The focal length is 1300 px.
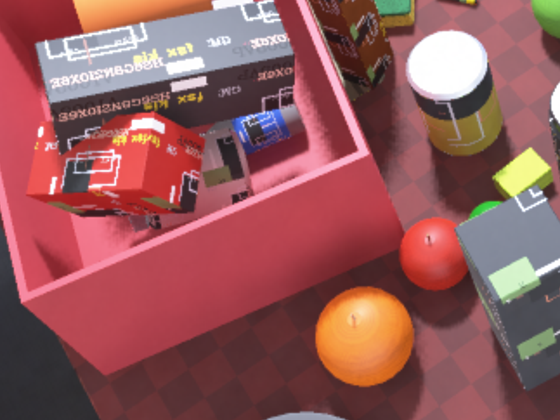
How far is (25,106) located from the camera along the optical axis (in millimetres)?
1319

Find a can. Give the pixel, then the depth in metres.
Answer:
(455, 92), 1.132 metres

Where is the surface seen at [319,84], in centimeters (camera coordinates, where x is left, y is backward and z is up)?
(-3.9, -130.6, 12.5)

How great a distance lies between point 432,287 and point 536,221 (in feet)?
0.661

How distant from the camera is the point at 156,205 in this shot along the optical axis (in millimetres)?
1121

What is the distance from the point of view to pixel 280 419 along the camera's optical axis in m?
1.137

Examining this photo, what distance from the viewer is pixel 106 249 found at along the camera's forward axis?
4.220ft

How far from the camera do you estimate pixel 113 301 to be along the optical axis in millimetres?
1124

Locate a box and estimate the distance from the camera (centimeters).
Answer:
(344, 4), 117.1 centimeters

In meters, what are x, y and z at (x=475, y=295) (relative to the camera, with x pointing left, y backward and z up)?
(-0.174, -1.159, -0.077)

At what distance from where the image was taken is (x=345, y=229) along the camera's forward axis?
1.144m

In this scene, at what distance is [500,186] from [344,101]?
188 mm

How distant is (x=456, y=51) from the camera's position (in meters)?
1.150

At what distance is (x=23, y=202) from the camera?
3.867ft

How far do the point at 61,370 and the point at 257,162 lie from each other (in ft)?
3.340
